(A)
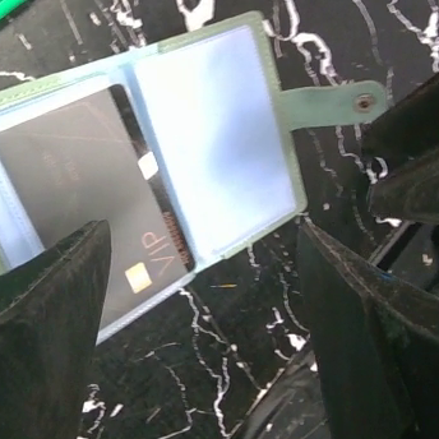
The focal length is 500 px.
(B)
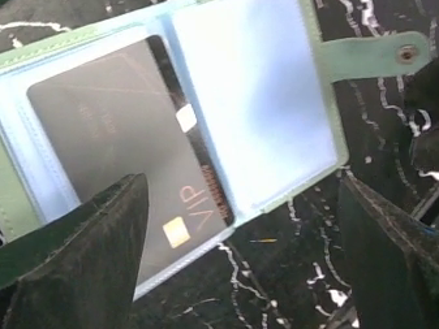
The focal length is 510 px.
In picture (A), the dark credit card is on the left.
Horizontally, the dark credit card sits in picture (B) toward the left.
